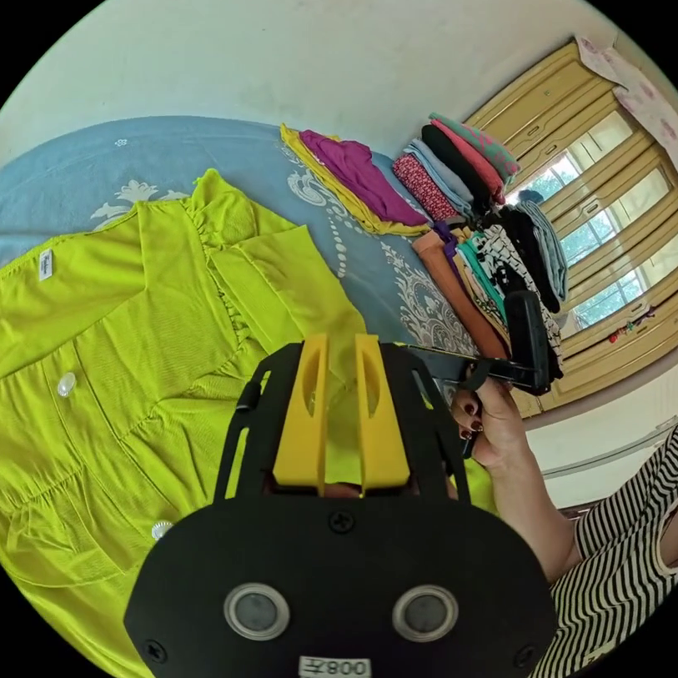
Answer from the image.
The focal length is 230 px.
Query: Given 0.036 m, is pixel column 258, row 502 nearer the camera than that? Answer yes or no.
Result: no
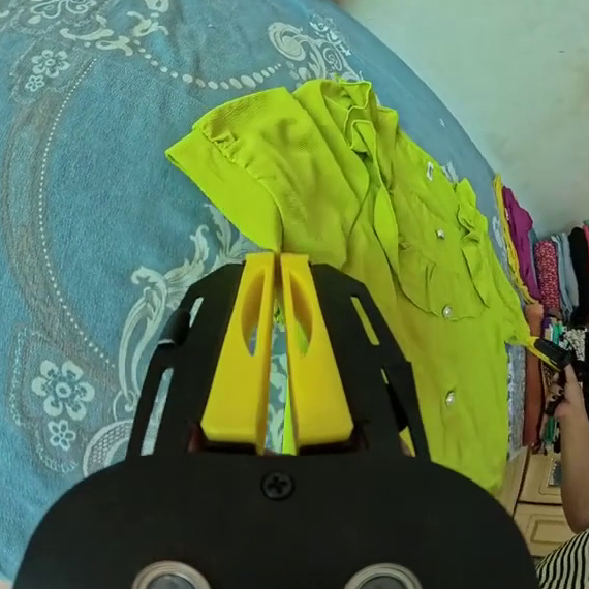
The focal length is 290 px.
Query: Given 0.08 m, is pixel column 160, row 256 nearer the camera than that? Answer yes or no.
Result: no
